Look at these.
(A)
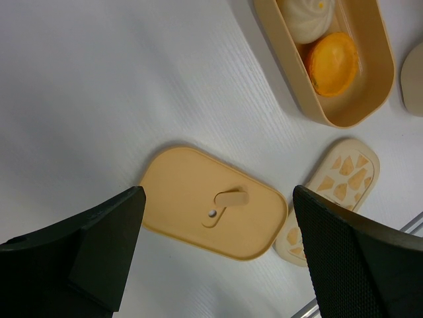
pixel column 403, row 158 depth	38.1 cm
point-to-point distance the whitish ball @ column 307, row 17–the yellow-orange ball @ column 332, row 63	5.9 cm
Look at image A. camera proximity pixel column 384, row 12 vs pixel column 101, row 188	pixel column 101, row 188
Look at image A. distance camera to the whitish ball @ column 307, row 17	23.6 cm
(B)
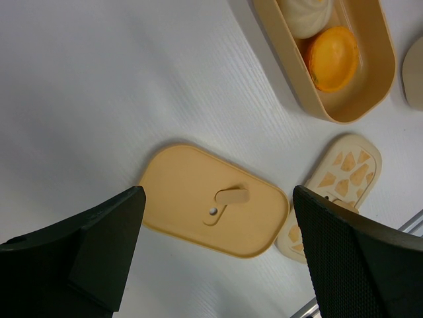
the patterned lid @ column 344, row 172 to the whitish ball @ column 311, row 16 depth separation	10.3 cm
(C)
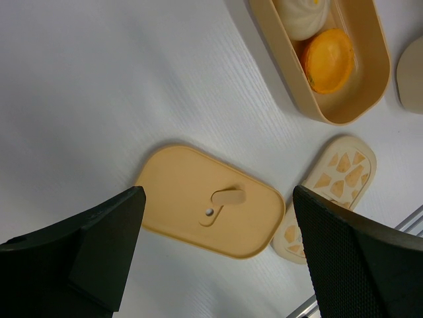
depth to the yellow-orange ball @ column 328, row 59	26.8 cm
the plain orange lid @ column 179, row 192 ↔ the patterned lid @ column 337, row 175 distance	21.1 cm
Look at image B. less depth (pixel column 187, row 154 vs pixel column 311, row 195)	pixel column 311, row 195
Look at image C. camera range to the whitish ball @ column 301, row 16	23.6 cm
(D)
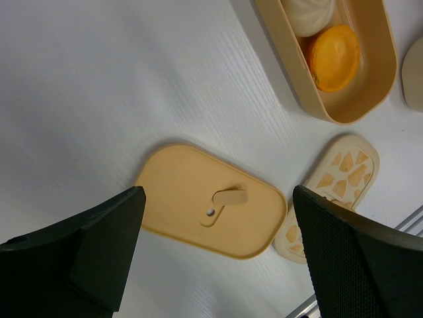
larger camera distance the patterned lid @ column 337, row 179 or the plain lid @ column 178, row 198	the patterned lid
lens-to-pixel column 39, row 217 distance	23.9 cm
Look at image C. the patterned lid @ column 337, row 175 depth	34.1 cm
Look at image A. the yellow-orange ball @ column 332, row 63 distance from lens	26.9 cm
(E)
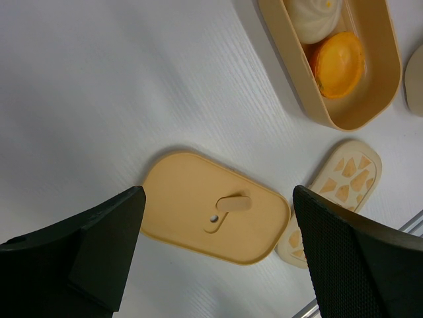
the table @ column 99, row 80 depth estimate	21.8 cm
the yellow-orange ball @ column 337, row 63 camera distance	25.9 cm
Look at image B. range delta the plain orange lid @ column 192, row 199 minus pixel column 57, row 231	20.3 cm
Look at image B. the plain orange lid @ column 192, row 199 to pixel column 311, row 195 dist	17.9 cm
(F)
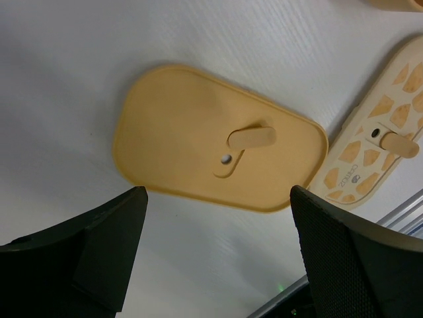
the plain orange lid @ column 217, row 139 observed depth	20.9 cm
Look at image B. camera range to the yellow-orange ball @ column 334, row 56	26.6 cm
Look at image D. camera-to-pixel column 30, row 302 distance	6.4 cm
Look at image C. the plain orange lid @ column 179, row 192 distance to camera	28.0 cm
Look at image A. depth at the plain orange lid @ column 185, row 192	28.1 cm
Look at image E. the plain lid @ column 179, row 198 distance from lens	27.0 cm
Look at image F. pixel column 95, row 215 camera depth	9.9 cm
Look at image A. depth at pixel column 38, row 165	23.4 cm
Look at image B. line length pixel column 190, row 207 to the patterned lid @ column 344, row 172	20.8 cm
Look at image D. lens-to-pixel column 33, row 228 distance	24.0 cm
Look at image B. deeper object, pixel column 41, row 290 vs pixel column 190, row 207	pixel column 190, row 207
